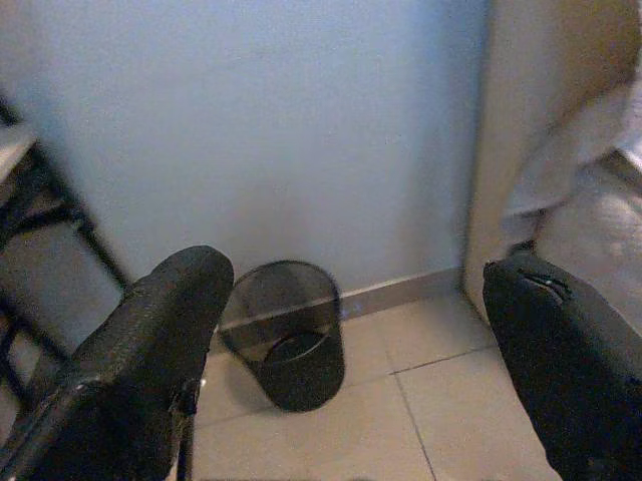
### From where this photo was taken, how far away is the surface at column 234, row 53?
About 632 millimetres.

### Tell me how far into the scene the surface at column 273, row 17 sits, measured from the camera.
About 614 millimetres.

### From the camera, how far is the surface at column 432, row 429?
About 824 millimetres.

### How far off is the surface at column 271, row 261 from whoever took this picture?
About 889 millimetres.

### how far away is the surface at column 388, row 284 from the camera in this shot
About 990 millimetres.

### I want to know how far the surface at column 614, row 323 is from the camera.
About 68 millimetres.

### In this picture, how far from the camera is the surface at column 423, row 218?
About 911 millimetres.

